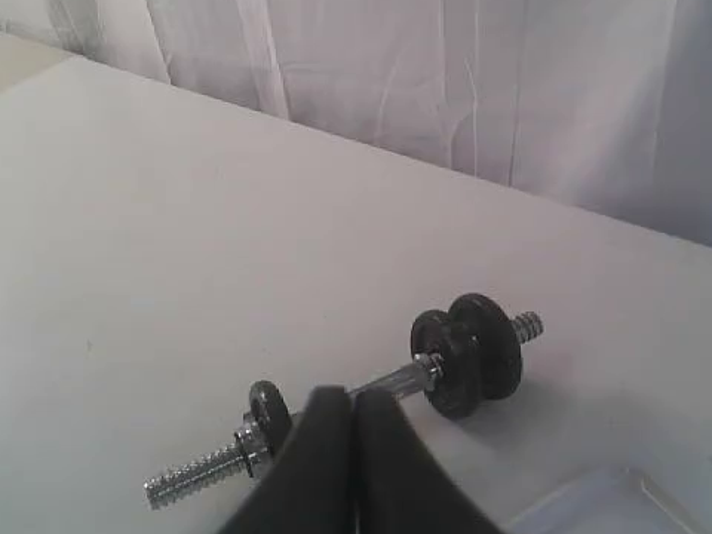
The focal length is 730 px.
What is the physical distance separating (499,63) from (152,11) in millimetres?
557

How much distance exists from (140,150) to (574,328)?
2.036 feet

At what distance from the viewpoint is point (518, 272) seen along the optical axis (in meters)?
0.758

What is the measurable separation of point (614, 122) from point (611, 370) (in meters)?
0.258

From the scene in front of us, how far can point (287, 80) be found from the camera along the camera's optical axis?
0.994 m

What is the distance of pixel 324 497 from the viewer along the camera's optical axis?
91 mm

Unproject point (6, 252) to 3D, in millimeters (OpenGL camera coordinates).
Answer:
(-403, 16, -842)

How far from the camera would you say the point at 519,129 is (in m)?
0.827

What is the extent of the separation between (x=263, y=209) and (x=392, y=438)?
0.786 m

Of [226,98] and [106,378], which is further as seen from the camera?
[226,98]

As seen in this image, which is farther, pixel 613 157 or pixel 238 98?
pixel 238 98

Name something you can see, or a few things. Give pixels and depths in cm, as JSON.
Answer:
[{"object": "bar", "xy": [195, 478], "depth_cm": 53.5}]

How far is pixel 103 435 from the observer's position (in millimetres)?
641

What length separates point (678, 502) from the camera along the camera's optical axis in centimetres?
56.1

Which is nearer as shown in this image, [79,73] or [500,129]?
[500,129]

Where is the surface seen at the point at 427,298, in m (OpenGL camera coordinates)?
(0.072, -0.032, -0.737)

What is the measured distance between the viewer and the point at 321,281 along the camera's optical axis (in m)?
0.769

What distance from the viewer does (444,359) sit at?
0.575 m
